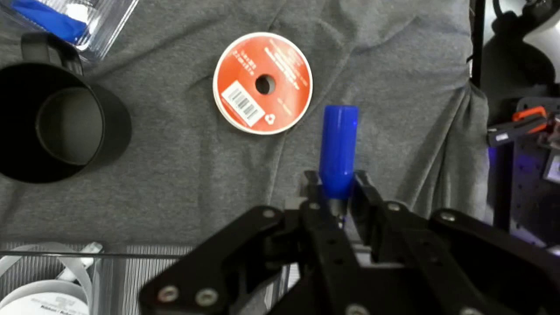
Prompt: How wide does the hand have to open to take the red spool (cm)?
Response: Approximately 10.1 cm

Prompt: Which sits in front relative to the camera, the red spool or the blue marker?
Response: The blue marker

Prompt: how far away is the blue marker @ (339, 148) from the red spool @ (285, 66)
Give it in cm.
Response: Approximately 18.7 cm

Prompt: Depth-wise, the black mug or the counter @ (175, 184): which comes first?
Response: The black mug

